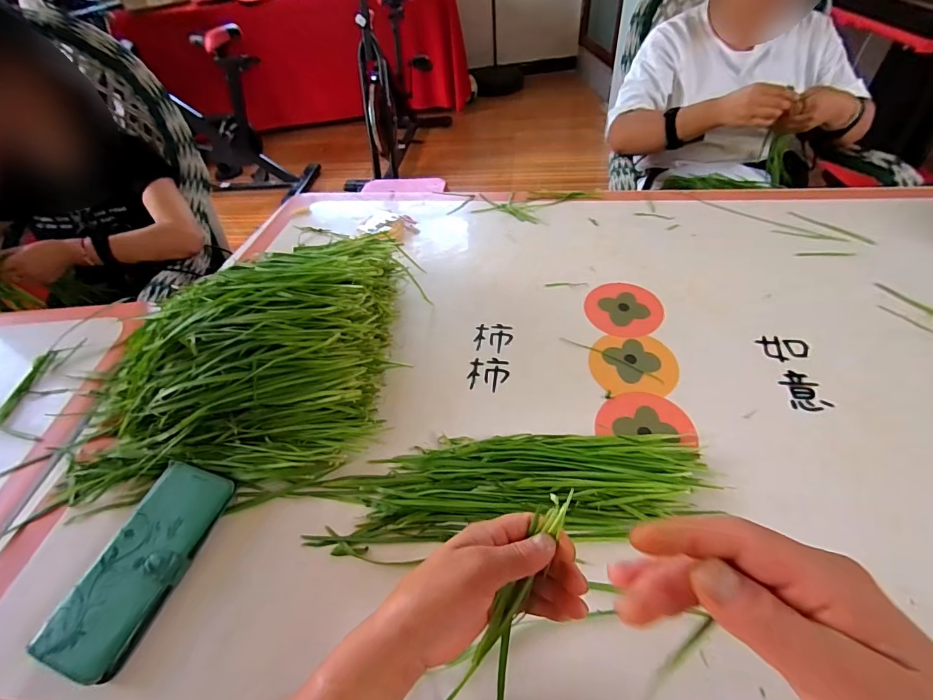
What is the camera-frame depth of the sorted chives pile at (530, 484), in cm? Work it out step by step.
Edges: (310, 494), (707, 466)
Actual size across the line of sight: about 36.7 cm
Apparent size = sqrt((707 - 310)^2 + (494 - 466)^2) = 398 px
Focal length: about 420 px
Distance = focal length * actual size / apparent size = 420 * 36.7 / 398 = 38.7 cm
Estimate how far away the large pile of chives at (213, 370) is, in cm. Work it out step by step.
Edges: (59, 495), (399, 246)
Actual size across the line of sight: about 46.8 cm
Apparent size = sqrt((399 - 59)^2 + (495 - 246)^2) = 421 px
Distance = focal length * actual size / apparent size = 420 * 46.8 / 421 = 46.7 cm
